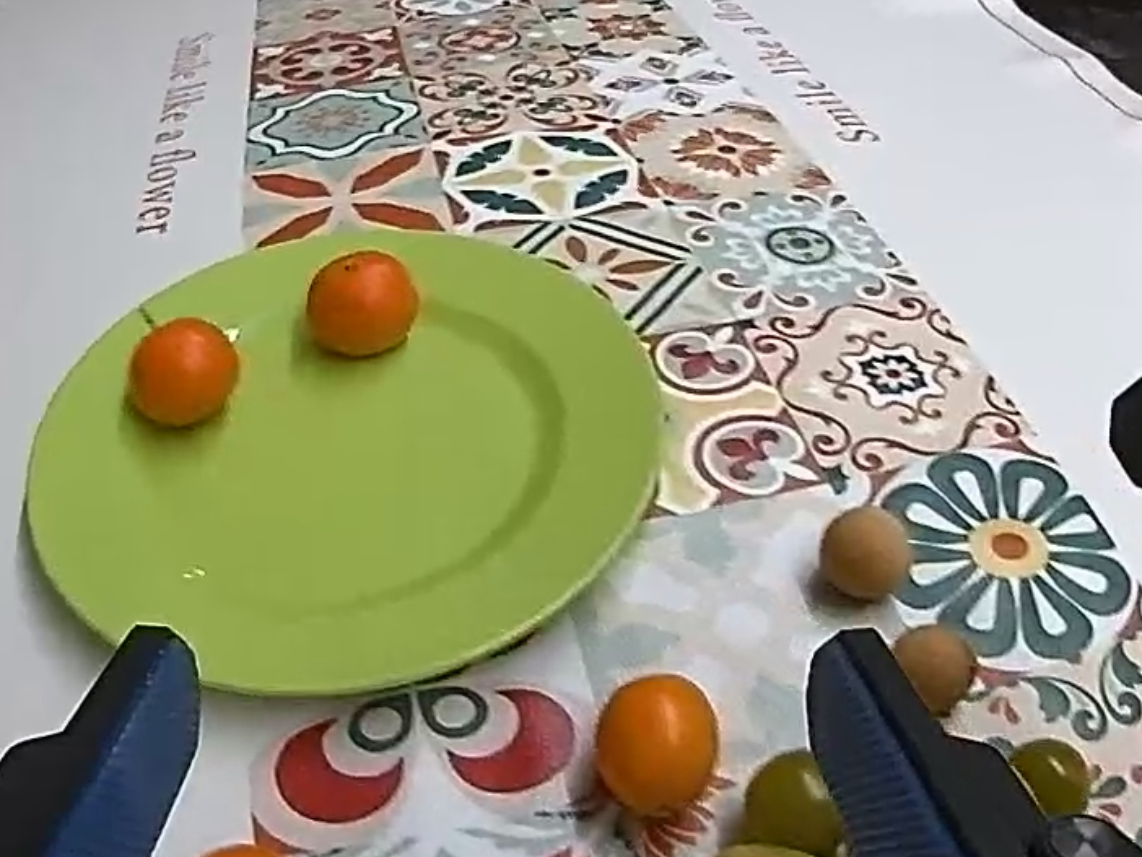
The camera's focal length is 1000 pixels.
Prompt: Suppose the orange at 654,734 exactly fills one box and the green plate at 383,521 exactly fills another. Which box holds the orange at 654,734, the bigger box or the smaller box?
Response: The smaller box.

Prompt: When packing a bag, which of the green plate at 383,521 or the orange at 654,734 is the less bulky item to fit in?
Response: The orange.

